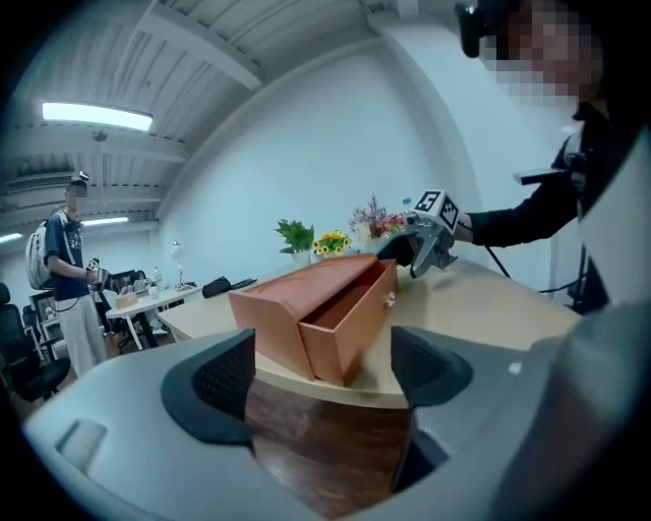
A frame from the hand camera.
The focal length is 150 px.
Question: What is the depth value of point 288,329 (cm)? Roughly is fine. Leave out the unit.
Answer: 13

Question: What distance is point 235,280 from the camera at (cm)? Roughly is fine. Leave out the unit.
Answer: 185

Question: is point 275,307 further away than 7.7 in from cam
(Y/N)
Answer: N.

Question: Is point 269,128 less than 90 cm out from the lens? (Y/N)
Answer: N.

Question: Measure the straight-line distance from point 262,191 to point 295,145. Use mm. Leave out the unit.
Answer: 549

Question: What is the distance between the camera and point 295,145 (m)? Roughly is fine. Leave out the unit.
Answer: 1.18

